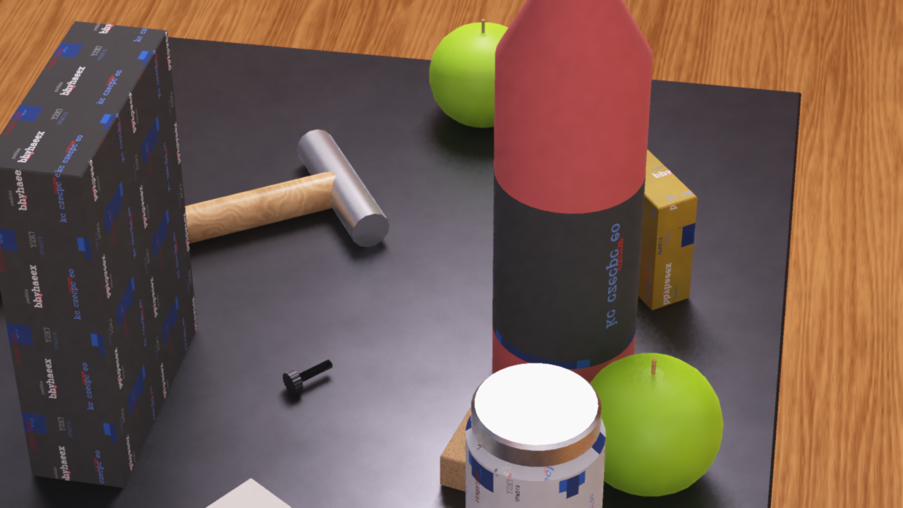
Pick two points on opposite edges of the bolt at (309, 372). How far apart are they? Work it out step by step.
Actual size ≈ 3.3 cm
Edges: (285, 385), (331, 362)
Size in pixels = sqrt((331 - 285)^2 + (385 - 362)^2) = 51 px
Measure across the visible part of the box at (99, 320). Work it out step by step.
Actual size ≈ 26.8 cm
Edges: (70, 28), (116, 486)
Size in pixels = sqrt((116 - 70)^2 + (486 - 28)^2) = 460 px
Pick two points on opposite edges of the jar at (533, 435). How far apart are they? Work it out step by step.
Actual size ≈ 7.1 cm
Edges: (465, 435), (605, 435)
Size in pixels = 605 - 465 = 140 px
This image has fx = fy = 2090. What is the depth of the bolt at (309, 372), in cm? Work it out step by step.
Depth = focal length * actual size / size in pixels = 2090 * 3.3 / 51 = 135.2 cm
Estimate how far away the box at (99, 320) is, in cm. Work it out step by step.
Depth = focal length * actual size / size in pixels = 2090 * 26.8 / 460 = 121.8 cm
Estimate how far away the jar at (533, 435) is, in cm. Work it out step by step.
Depth = focal length * actual size / size in pixels = 2090 * 7.1 / 140 = 106.0 cm
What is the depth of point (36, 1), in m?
2.88
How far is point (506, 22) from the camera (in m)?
2.83
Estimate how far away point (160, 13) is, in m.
2.85
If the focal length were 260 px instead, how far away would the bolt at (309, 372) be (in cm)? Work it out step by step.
Depth = focal length * actual size / size in pixels = 260 * 3.3 / 51 = 16.8 cm
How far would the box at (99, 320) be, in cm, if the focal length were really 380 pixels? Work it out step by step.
Depth = focal length * actual size / size in pixels = 380 * 26.8 / 460 = 22.1 cm
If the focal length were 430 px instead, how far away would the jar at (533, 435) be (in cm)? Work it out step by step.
Depth = focal length * actual size / size in pixels = 430 * 7.1 / 140 = 21.8 cm
